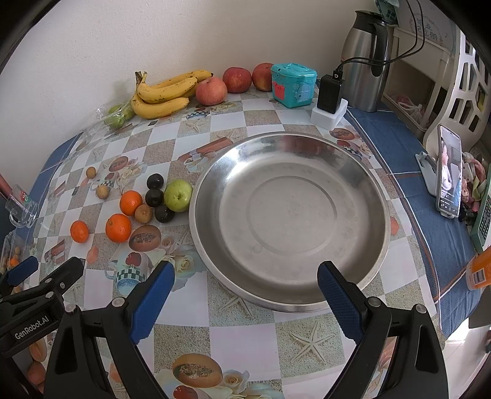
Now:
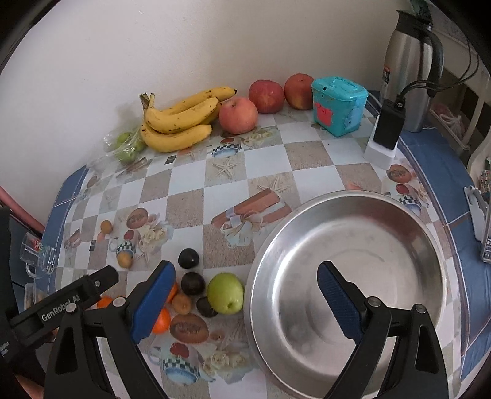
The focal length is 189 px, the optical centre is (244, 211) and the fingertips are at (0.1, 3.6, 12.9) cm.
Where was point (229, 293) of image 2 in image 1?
[179, 187]
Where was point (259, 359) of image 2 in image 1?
[200, 252]
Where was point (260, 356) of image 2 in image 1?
[201, 248]
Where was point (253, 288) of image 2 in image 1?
[199, 189]
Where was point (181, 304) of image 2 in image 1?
[142, 210]
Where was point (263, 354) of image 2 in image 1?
[203, 245]
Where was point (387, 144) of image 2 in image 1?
[329, 109]
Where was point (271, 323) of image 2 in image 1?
[214, 222]
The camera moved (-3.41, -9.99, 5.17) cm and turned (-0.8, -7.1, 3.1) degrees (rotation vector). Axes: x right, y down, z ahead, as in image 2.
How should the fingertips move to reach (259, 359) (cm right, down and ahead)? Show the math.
Match in image 1: (200, 252)
Lens distortion: too large to triangulate
Estimated depth ≈ 13.0 cm
Right of the camera ≈ 1.3 cm
Down from the camera ≈ 13.2 cm
Offset = (right, down, depth) - fingertips = (1.3, 13.2, 13.0) - (0.1, 3.6, 12.9) = (1.2, 9.6, 0.1) cm
Would the fingertips close on that exact spot? no
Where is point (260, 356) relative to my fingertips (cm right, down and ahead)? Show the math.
Match in image 1: (201, 248)
Lens distortion: too large to triangulate
Estimated depth ≈ 13.1 cm
Right of the camera ≈ 1.4 cm
Down from the camera ≈ 13.0 cm
Offset = (right, down, depth) - fingertips = (1.4, 13.0, 13.1) - (0.1, 3.6, 12.9) = (1.3, 9.4, 0.2) cm
Would the fingertips close on that exact spot? no
